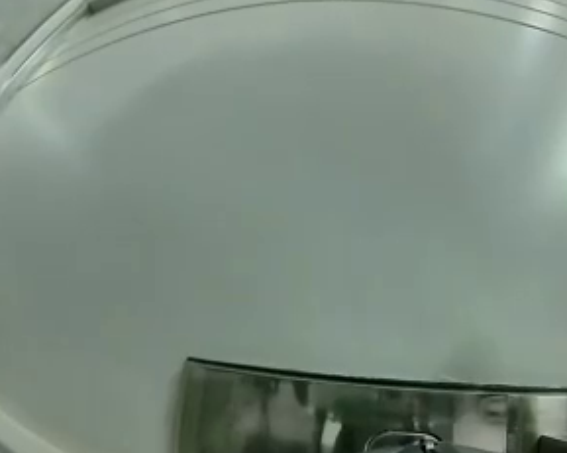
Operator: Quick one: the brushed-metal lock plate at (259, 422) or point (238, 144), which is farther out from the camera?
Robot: point (238, 144)
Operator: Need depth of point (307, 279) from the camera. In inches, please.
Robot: Roughly 6.4 inches.
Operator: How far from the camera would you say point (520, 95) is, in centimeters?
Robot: Around 19.9 centimeters.
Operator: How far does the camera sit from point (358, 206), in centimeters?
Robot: Approximately 17.9 centimeters.
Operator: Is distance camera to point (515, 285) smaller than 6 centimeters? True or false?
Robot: False.
